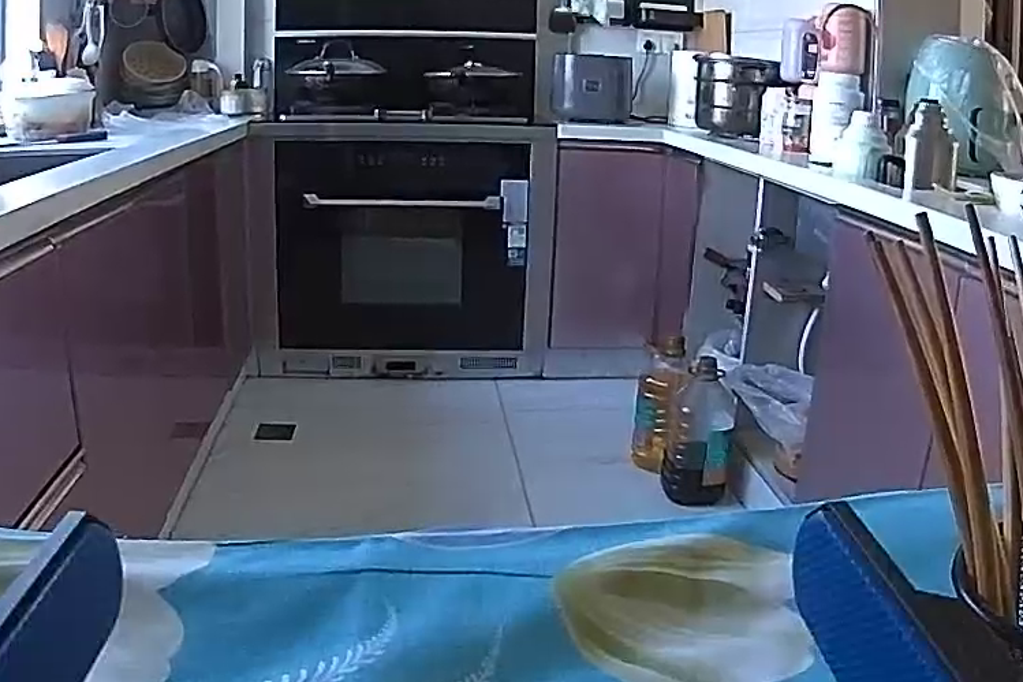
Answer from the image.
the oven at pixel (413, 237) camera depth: 98.4 in
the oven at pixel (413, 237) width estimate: 32.7 in
